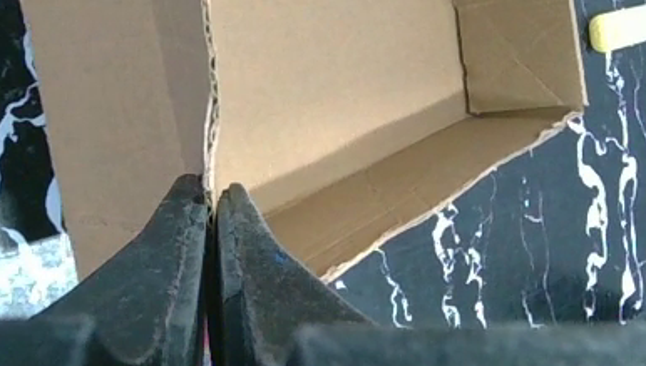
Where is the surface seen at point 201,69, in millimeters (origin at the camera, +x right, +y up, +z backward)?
(-24, 22, -138)

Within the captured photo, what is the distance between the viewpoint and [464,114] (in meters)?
0.384

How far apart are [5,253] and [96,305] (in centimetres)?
20.0

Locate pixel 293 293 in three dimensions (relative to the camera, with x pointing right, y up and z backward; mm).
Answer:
(-4, -13, -88)

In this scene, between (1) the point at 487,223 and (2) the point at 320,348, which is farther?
(1) the point at 487,223

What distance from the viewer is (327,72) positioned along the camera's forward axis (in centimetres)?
30.9

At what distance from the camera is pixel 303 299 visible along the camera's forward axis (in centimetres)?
8.7

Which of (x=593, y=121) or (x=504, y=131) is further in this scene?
(x=593, y=121)

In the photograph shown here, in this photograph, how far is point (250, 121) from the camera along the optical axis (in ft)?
0.916

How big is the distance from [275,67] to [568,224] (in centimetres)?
26.4

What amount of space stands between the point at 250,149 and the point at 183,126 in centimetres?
13.2

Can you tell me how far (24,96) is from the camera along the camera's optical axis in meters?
0.258

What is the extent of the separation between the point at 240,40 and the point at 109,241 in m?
0.113

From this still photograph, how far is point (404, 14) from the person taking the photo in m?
0.346

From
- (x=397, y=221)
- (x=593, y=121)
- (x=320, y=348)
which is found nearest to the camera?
(x=320, y=348)

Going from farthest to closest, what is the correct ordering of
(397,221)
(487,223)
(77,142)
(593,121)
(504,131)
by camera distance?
1. (593,121)
2. (487,223)
3. (504,131)
4. (397,221)
5. (77,142)

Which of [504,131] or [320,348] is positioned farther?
[504,131]

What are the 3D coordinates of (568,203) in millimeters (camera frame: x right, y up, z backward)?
(150, -11, -476)

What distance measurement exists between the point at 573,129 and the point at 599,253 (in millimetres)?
86

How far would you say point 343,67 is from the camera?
1.039 ft

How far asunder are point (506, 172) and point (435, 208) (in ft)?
0.539

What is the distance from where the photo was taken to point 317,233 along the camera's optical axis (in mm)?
272

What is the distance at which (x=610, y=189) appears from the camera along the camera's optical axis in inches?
19.91
